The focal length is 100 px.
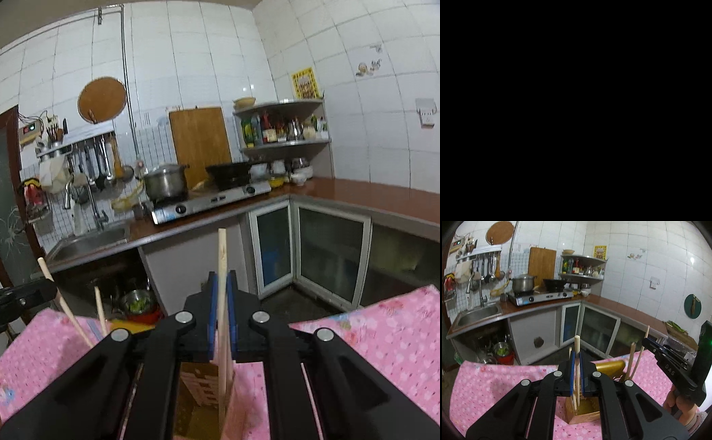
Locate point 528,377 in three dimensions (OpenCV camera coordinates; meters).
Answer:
(-0.165, 0.165, 0.297)

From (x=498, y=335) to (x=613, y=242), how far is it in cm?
220.7

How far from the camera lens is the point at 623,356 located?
468 millimetres

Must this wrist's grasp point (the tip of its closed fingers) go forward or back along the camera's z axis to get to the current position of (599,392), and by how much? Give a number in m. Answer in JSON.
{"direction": "back", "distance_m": 0.068}

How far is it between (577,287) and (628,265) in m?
0.945

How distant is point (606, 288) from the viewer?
1610 mm

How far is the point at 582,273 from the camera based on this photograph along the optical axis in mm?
1489

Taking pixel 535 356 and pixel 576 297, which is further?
pixel 576 297

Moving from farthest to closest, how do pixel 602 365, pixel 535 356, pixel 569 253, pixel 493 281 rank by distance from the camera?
pixel 569 253 → pixel 535 356 → pixel 493 281 → pixel 602 365

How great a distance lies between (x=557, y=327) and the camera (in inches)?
49.69

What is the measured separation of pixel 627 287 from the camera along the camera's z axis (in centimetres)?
136.4

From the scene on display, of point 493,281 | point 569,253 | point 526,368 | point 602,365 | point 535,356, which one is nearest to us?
point 602,365

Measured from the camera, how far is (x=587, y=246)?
1532 millimetres

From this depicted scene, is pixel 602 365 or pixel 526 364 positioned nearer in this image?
pixel 602 365

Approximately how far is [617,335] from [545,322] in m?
0.829

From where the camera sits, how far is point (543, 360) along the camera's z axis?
122.1 centimetres

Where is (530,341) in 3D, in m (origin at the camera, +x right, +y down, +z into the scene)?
(-0.501, 0.142, 1.043)

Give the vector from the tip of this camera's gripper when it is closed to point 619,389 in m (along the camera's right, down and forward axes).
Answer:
(0.032, 0.011, -0.067)

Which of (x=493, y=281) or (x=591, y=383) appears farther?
(x=493, y=281)

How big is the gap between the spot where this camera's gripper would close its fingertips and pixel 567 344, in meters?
1.400

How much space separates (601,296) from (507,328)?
59.54 inches

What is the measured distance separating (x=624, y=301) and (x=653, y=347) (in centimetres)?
152.3

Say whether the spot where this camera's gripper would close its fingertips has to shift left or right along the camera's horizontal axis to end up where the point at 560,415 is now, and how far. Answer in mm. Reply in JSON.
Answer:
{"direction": "left", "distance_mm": 45}

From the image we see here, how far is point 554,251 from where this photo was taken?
122.2cm

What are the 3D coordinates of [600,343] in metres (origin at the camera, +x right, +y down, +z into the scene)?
(0.307, 0.196, 1.347)

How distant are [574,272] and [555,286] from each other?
1.653ft

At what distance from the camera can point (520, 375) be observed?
0.964 ft
